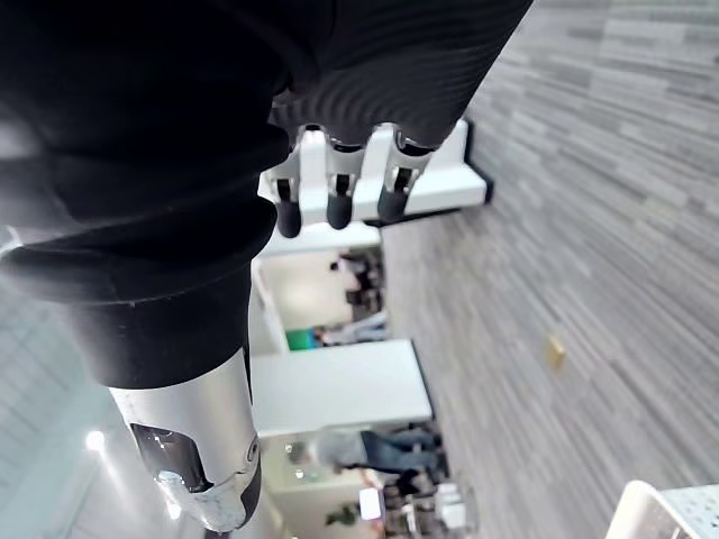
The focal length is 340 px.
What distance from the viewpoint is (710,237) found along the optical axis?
0.725 m

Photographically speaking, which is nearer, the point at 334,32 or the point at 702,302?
the point at 334,32

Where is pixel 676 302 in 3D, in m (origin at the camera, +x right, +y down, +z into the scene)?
(0.812, 0.044, 0.836)

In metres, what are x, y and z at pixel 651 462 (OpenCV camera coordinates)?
(0.902, 0.529, 1.005)

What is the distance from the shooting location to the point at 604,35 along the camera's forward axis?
918 millimetres

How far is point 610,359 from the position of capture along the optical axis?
1124mm

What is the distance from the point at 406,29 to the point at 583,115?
1317 millimetres

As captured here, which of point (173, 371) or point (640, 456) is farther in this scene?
point (640, 456)

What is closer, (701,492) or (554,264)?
(701,492)

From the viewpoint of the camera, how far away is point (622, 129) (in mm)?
920

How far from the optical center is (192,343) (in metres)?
0.078

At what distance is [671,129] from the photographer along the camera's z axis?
0.777 m

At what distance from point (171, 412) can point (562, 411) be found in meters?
1.735

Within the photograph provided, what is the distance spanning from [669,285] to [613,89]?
0.549m

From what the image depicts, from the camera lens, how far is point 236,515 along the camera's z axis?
6.19 inches

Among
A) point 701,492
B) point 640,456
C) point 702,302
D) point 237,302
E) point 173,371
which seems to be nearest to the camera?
point 237,302

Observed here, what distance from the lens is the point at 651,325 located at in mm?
928

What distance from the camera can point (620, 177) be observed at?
95.5 cm

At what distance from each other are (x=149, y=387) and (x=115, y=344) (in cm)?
5.1

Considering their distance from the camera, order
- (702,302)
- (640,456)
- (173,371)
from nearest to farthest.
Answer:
(173,371)
(702,302)
(640,456)

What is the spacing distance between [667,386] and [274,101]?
1.244m

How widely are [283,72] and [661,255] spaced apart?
113.7 centimetres

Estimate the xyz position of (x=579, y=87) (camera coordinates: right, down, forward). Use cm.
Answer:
(72.1, -61.9, 106.0)
